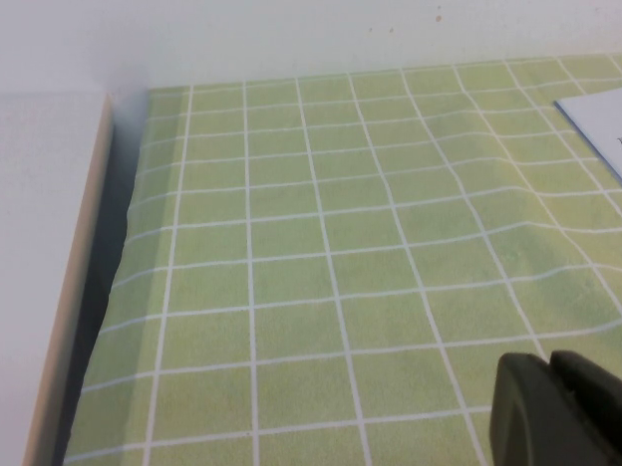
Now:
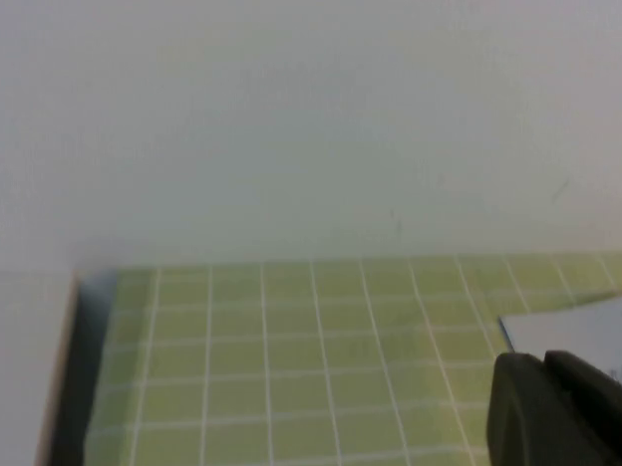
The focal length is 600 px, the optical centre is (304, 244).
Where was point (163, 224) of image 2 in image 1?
[193, 25]
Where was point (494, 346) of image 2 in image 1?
[552, 121]
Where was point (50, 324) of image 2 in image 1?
[83, 129]
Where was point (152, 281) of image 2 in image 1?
[184, 96]
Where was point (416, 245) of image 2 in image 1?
[459, 48]
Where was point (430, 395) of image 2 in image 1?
[485, 156]
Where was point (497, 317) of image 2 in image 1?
[553, 101]
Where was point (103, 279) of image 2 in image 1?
[135, 103]
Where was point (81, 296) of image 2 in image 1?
[114, 122]
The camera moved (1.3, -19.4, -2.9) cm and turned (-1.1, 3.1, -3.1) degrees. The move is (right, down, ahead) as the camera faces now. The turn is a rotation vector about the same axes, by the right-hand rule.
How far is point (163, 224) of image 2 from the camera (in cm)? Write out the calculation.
Same point in image 1: (193, 25)
Lens distortion: small
Corrected for the turn = (193, 25) rotated by (1.1, -3.1, 3.1) degrees = (171, 3)
Disparity in y = 3 - 224 = -221 px
Pixels from centre = 3 - 244 = -241 px
Depth = (focal length * move down - pixels from centre * move ahead) / disparity = (600 * (-19.4) - (-241) * (-2.9)) / (-221) = (-11640 - 698.9) / (-221) = -12338.9 / (-221) = 55.8 cm
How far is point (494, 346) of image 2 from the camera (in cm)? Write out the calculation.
Same point in image 1: (552, 121)
Lens distortion: small
Corrected for the turn = (552, 121) rotated by (1.1, -3.1, 3.1) degrees = (522, 124)
Disparity in y = 124 - 346 = -222 px
Pixels from centre = 124 - 244 = -120 px
Depth = (focal length * move down - pixels from centre * move ahead) / disparity = (600 * (-19.4) - (-120) * (-2.9)) / (-222) = (-11640 - 348) / (-222) = -11988 / (-222) = 54.0 cm
